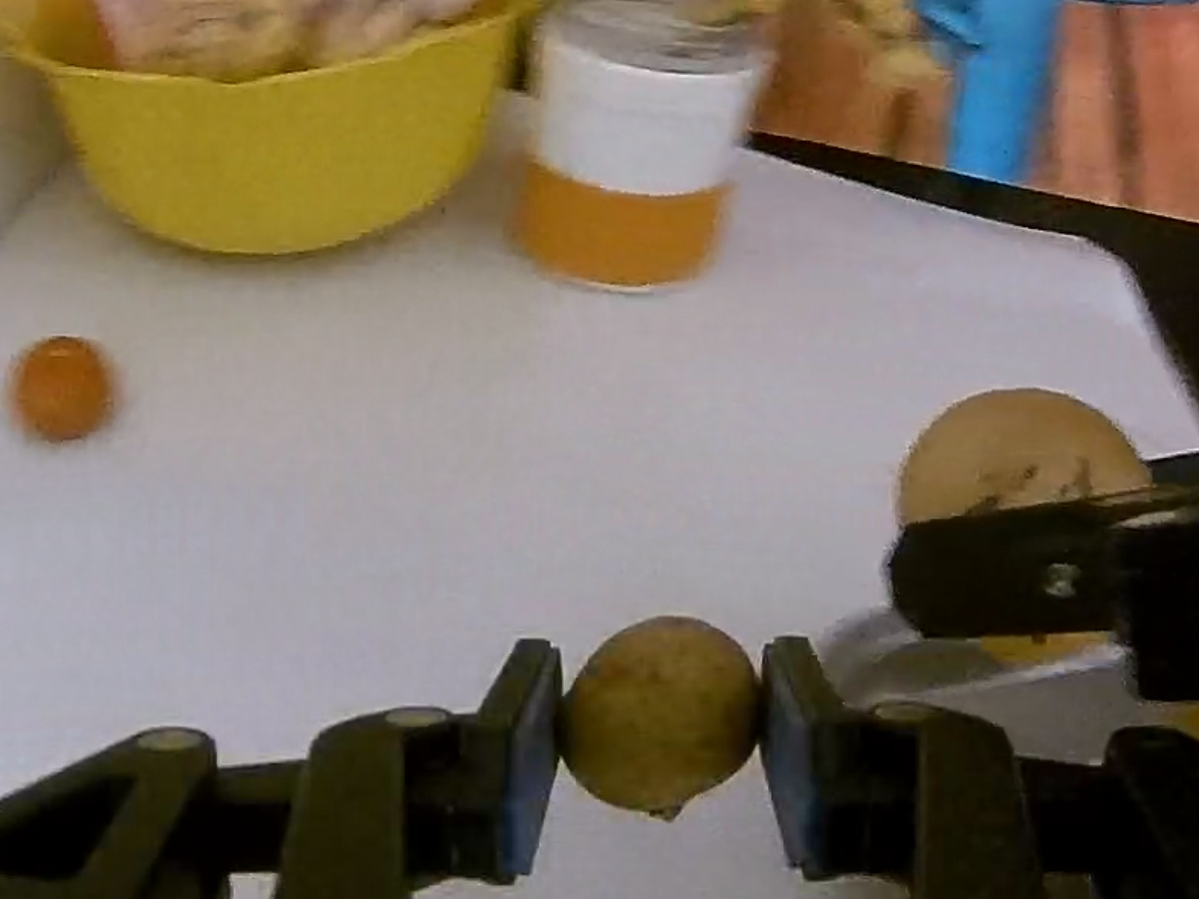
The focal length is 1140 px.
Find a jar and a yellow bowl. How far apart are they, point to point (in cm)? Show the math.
Jar: at (633, 142), depth ~ 37.8 cm
Yellow bowl: at (284, 142), depth ~ 33.4 cm
Difference in the image plane ~ 10.8 cm
Depth difference = 37.8 - 33.4 = 4.4 cm
Straight-line distance = sqrt(difference in the image plane**2 + depth difference**2) = sqrt(10.8**2 + 4.4**2) = 11.7 cm
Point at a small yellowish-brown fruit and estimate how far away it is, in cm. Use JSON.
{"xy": [662, 716], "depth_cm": 14.0}
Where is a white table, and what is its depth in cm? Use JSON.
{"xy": [376, 493], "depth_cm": 31.5}
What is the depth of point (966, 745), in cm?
10.0
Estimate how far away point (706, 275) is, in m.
0.44
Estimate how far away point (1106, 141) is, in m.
0.76
